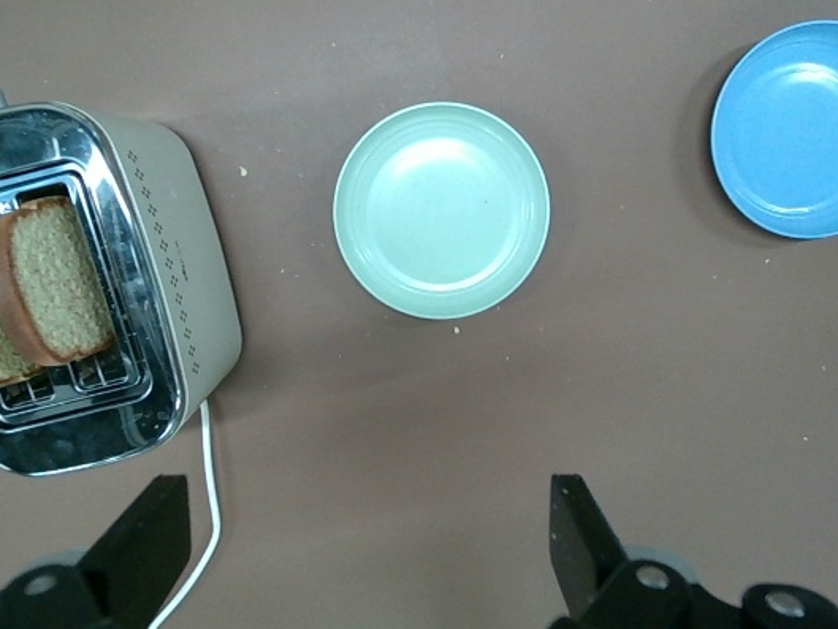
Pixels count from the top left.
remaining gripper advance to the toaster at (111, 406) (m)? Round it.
0.25
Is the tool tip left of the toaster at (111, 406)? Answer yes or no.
No
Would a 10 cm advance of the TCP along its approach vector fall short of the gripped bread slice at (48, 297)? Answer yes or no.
Yes
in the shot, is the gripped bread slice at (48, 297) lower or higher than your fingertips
Higher
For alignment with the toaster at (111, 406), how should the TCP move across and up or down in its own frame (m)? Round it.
left by 0.20, down by 0.06
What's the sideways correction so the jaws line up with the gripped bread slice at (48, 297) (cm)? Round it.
left by 22
